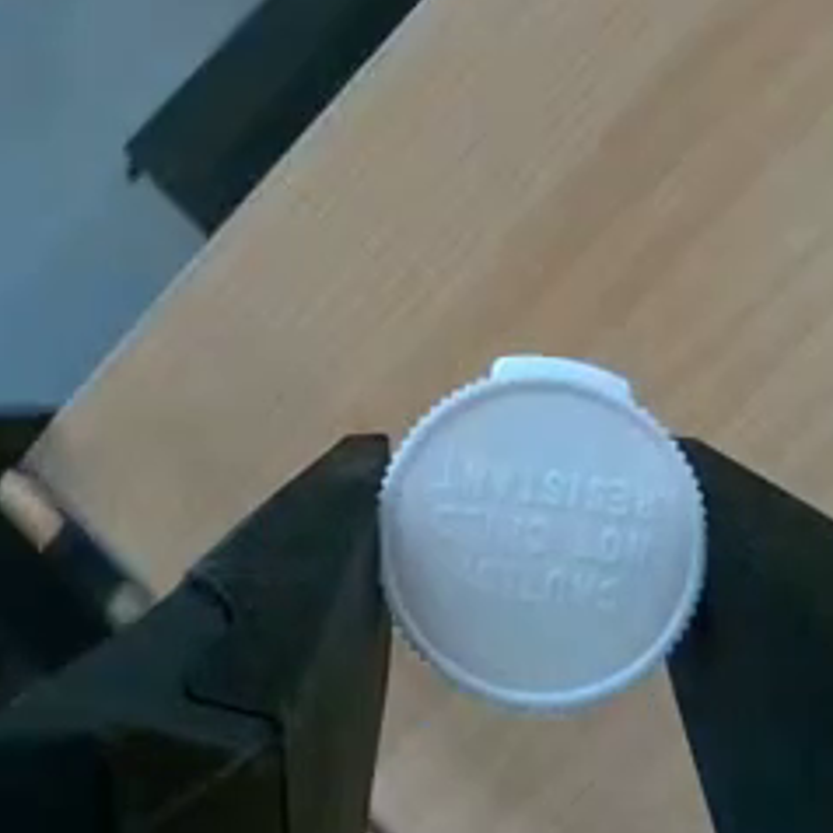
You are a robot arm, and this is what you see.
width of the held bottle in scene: 26 millimetres
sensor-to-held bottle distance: 90 millimetres
